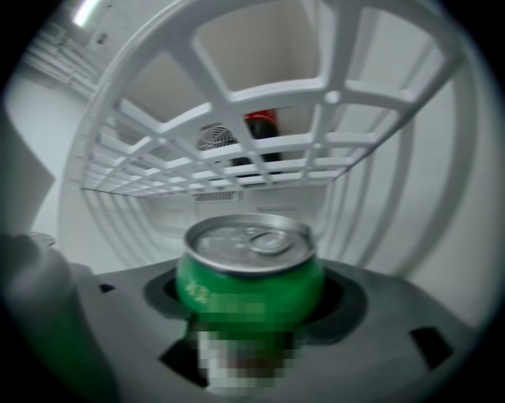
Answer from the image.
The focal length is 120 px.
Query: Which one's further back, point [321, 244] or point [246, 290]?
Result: point [321, 244]
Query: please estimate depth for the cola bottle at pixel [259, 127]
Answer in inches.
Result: 5
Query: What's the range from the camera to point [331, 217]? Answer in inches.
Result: 5
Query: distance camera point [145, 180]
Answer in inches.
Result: 4
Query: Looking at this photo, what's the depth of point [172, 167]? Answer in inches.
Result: 3
